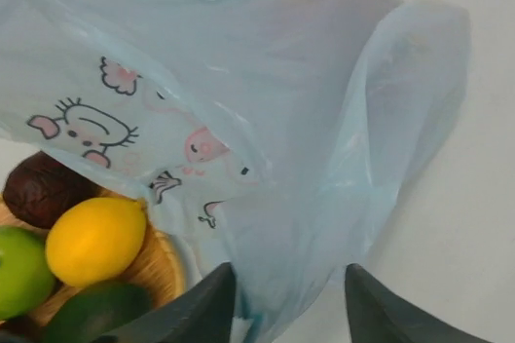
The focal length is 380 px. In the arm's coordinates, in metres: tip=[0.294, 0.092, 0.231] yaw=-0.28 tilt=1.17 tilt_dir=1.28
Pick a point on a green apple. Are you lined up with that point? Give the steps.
Green apple: at (15, 278)
Where the gripper would land if lowered vertically: (287, 310)
Gap right in the image ≈ -0.211 m
Gap up in the image ≈ 0.020 m
Image right, in the arm's axes = (cos(yaw), sin(yaw)) = (cos(-0.28), sin(-0.28)) = (0.961, -0.276)
Image up, in the arm's axes = (-sin(yaw), cos(yaw)) = (0.276, 0.961)
Move = gap right × image right + gap up × image up = -0.211 × (0.961, -0.276) + 0.020 × (0.276, 0.961) = (-0.197, 0.077) m
Target = tip + move = (0.294, 0.092) + (-0.197, 0.077) = (0.097, 0.169) m
Distance to move = √((-0.197)² + 0.077²) = 0.212 m
Lined up (within 0.02 m)? 0.212 ≥ 0.02, so no
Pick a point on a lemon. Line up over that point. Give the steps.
Lemon: at (95, 240)
Where the gripper would land if lowered vertically: (287, 310)
Gap right in the image ≈ -0.152 m
Gap up in the image ≈ 0.050 m
Image right, in the arm's axes = (cos(yaw), sin(yaw)) = (cos(-0.28), sin(-0.28)) = (0.961, -0.276)
Image up, in the arm's axes = (-sin(yaw), cos(yaw)) = (0.276, 0.961)
Move = gap right × image right + gap up × image up = -0.152 × (0.961, -0.276) + 0.050 × (0.276, 0.961) = (-0.132, 0.090) m
Target = tip + move = (0.294, 0.092) + (-0.132, 0.090) = (0.162, 0.182) m
Distance to move = √((-0.132)² + 0.090²) = 0.160 m
Already lined up (within 0.02 m)? 0.160 ≥ 0.02, so no
